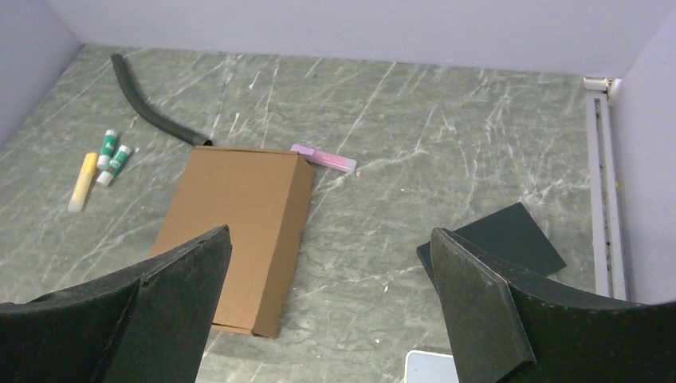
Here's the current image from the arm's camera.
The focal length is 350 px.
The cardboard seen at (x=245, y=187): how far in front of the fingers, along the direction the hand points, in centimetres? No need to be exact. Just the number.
25

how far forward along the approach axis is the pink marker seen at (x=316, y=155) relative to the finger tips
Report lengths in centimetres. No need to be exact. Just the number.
34

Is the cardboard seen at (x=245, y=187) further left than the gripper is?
Yes

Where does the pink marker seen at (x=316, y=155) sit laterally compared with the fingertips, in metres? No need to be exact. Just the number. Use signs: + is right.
-0.04

